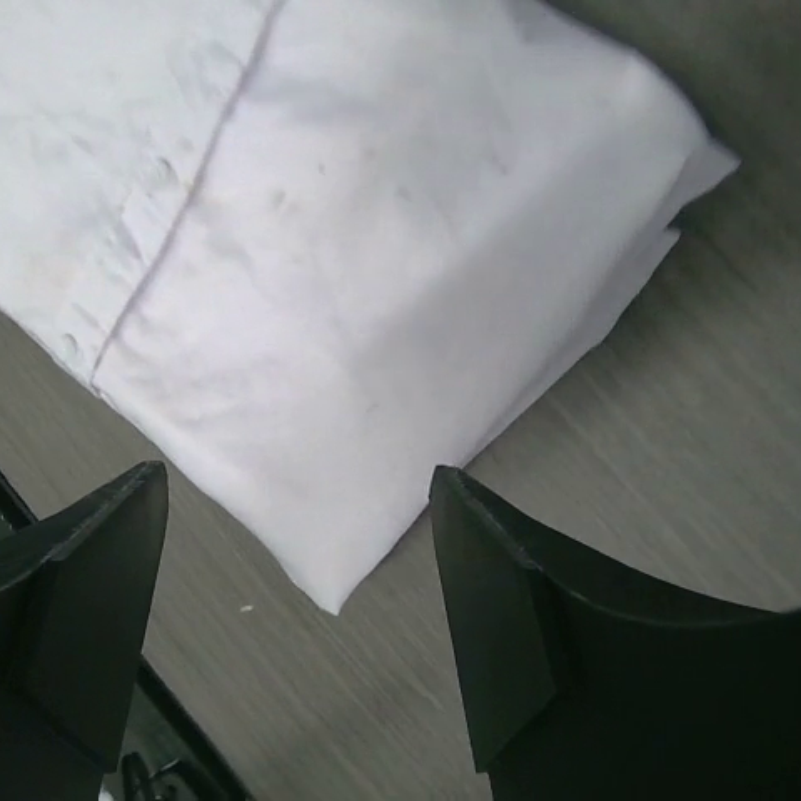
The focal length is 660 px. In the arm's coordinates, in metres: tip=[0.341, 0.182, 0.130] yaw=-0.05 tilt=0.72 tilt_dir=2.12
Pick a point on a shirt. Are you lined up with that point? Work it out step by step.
Shirt: at (306, 234)
Where the gripper would land if lowered straight down: (407, 389)
Offset right in the image ≈ -0.036 m
Offset up in the image ≈ 0.049 m
Image right, in the arm's axes = (cos(yaw), sin(yaw)) = (cos(-0.05), sin(-0.05)) = (0.999, -0.050)
Image up, in the arm's axes = (-sin(yaw), cos(yaw)) = (0.050, 0.999)
Move = offset right × image right + offset up × image up = -0.036 × (0.999, -0.050) + 0.049 × (0.050, 0.999) = (-0.034, 0.051) m
Target = tip + move = (0.341, 0.182) + (-0.034, 0.051) = (0.307, 0.233) m
Distance to move = √((-0.034)² + 0.051²) = 0.061 m
Lined up (within 0.02 m)? 0.061 ≥ 0.02, so no
